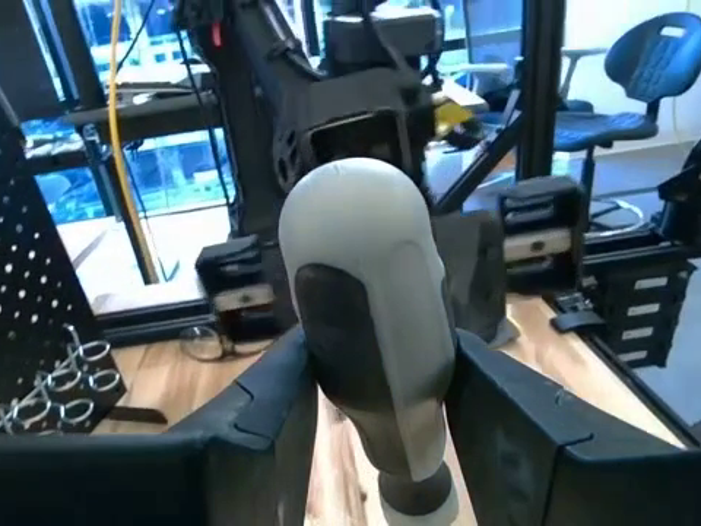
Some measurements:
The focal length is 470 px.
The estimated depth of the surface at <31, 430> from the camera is 38.1 cm.
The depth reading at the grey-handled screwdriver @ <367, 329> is 8.4 cm.
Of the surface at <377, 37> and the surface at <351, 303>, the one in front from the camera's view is the surface at <351, 303>.
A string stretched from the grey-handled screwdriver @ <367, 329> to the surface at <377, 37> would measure 20.4 cm.
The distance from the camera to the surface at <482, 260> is 19.9 cm.
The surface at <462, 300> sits 19.5 cm from the camera.
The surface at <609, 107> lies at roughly 236.2 cm from the camera.
